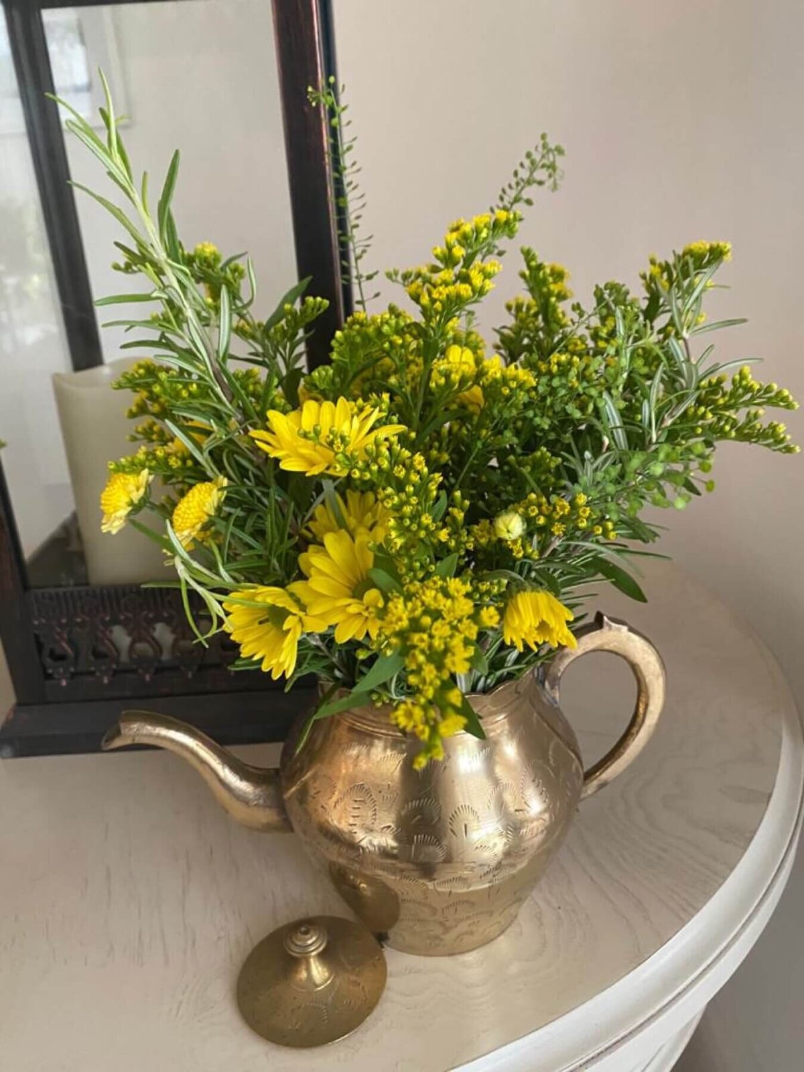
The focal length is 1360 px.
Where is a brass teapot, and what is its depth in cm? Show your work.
Location: (433, 813)
Edge pixels: (107, 748), (635, 757)
Apparent span = sqrt((635 - 107)^2 + (757 - 748)^2) = 528 px
Physical span: about 22.2 cm
Depth = focal length * physical span / apparent span = 1360 * 22.2 / 528 = 57.2 cm
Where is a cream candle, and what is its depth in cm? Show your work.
Location: (89, 472)
Edge pixels: (83, 371), (121, 583)
Apparent span = sqrt((121 - 83)^2 + (583 - 371)^2) = 215 px
Physical span: about 11.5 cm
Depth = focal length * physical span / apparent span = 1360 * 11.5 / 215 = 72.7 cm
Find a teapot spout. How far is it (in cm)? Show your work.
Location: (210, 764)
Edge pixels: (122, 715), (289, 820)
Apparent span = sqrt((289 - 122)^2 + (820 - 715)^2) = 197 px
Physical span: about 8.8 cm
Depth = focal length * physical span / apparent span = 1360 * 8.8 / 197 = 60.8 cm
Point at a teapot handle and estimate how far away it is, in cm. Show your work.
Location: (646, 691)
Edge pixels: (611, 619), (620, 773)
Apparent span = sqrt((620 - 611)^2 + (773 - 619)^2) = 154 px
Physical span: about 6.9 cm
Depth = focal length * physical span / apparent span = 1360 * 6.9 / 154 = 60.9 cm
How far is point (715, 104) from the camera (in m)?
0.82
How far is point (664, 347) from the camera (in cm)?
54.8
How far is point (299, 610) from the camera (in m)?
0.51
